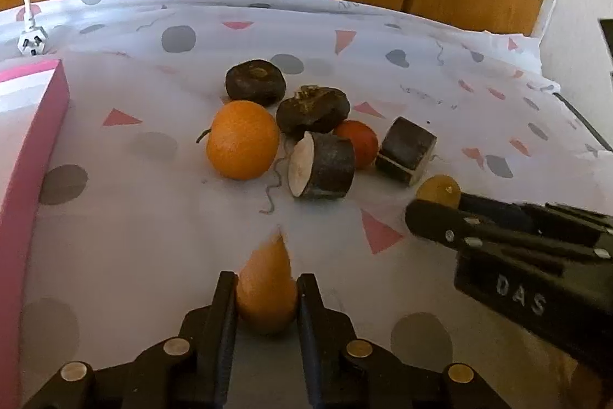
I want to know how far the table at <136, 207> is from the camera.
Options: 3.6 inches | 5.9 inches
5.9 inches
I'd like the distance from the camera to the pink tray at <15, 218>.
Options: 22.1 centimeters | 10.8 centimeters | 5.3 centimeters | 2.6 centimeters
10.8 centimeters
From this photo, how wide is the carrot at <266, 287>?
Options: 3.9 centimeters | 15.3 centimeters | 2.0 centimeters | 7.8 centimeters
2.0 centimeters
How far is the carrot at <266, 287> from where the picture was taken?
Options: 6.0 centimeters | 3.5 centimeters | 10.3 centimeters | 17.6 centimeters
10.3 centimeters
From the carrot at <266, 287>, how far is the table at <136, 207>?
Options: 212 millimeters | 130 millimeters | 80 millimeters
80 millimeters
